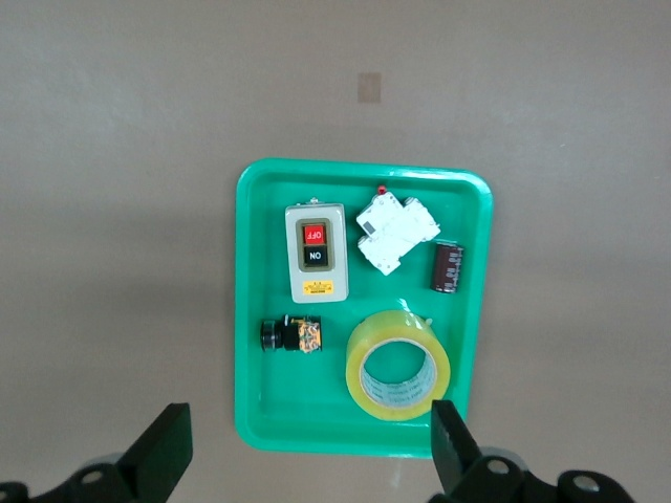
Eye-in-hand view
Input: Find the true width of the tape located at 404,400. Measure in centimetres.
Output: 10.7
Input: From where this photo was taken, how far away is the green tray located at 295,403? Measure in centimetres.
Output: 49.0
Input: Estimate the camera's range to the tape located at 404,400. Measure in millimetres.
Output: 449
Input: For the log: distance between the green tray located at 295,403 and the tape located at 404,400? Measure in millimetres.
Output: 133
